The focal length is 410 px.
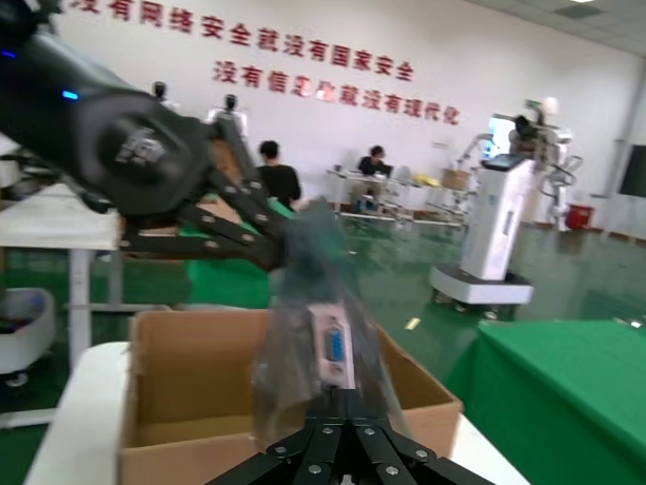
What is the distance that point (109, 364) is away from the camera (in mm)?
673

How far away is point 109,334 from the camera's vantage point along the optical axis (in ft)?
6.80

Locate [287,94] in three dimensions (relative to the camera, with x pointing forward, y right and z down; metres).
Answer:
(5.797, -0.501, -2.072)

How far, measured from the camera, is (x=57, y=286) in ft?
8.82

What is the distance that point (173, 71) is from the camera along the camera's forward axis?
5.42 m

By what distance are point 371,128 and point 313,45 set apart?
1391 mm

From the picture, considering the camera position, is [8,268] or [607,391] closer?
[607,391]

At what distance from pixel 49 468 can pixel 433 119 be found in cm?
650.2

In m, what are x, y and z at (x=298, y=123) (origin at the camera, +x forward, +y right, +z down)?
(5.915, -0.346, -1.691)

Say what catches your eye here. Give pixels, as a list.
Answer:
- bag (298, 310)
- graphics card (334, 350)

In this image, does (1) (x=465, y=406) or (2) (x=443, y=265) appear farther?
(2) (x=443, y=265)

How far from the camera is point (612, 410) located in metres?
0.77

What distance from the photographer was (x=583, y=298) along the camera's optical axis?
3.81m

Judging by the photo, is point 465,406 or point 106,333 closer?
point 465,406

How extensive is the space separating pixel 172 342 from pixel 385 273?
3.39 metres

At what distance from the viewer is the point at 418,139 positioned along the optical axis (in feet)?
20.66

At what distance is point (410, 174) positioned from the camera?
6439 millimetres

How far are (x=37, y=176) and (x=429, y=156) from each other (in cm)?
508.5
